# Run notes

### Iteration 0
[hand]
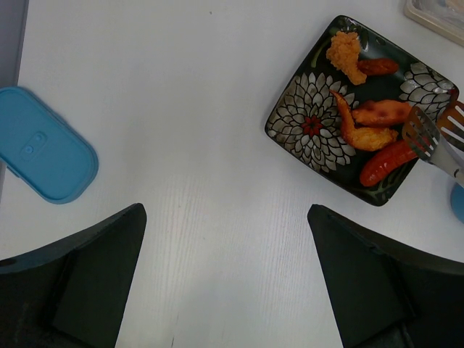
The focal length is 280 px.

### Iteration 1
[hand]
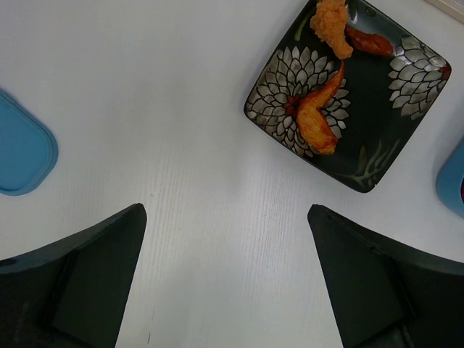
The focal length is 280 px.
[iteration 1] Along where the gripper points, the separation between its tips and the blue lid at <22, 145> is 171 mm.
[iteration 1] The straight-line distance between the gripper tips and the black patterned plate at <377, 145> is 279 mm.
